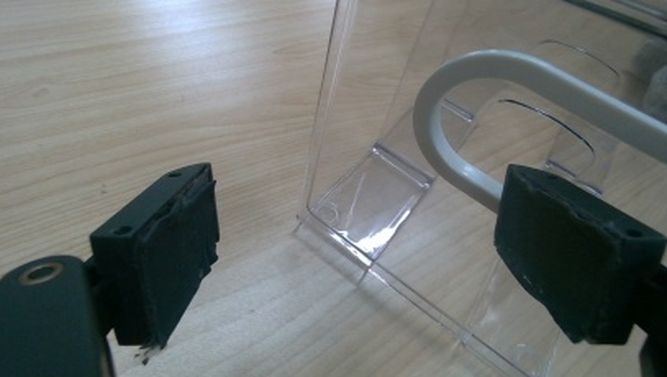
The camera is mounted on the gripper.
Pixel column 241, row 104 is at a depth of 10 in.
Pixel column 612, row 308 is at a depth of 3 in.
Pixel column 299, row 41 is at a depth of 12 in.
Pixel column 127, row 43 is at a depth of 10 in.
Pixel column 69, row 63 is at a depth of 9 in.
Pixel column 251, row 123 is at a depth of 9 in.
